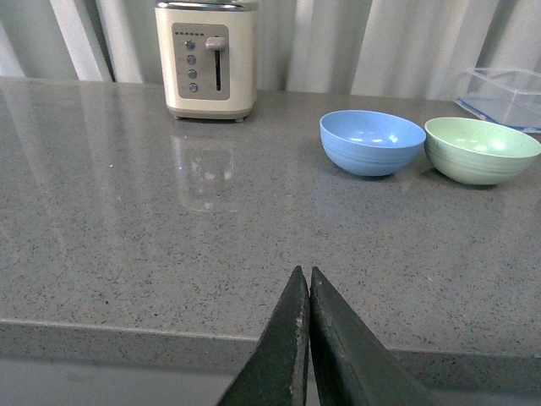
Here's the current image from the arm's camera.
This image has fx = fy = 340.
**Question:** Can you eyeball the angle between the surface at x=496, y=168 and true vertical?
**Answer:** 14°

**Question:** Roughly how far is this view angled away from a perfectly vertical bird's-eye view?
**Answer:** 58°

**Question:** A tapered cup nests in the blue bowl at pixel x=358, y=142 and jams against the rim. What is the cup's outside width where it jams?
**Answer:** 127 mm

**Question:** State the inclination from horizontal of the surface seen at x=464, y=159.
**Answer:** 76°

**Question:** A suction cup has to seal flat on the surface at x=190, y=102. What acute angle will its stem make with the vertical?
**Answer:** 90°

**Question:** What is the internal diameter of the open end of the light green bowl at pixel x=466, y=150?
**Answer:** 125 mm

